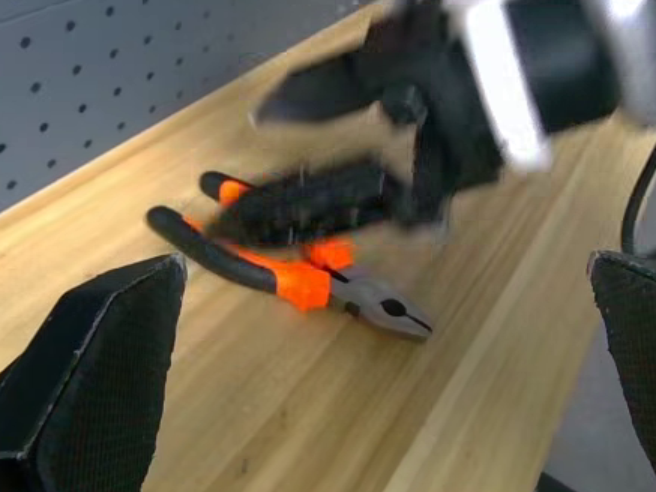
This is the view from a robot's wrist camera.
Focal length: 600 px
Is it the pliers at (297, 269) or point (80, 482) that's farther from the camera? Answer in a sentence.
The more distant is the pliers at (297, 269).
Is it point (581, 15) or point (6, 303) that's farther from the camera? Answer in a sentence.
The more distant is point (6, 303).
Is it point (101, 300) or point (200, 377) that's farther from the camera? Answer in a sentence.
The more distant is point (200, 377).
